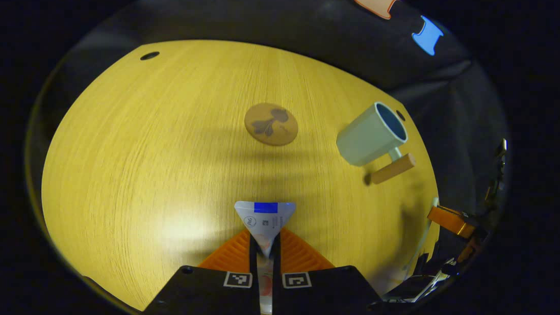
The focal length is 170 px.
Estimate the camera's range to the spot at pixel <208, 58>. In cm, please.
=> 28.6 cm
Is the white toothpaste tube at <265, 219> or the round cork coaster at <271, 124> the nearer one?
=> the white toothpaste tube
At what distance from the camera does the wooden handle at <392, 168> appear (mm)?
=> 184 mm
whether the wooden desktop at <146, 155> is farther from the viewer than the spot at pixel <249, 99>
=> no
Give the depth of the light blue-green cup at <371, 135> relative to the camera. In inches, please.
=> 7.6 in
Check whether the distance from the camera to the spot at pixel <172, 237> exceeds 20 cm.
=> no
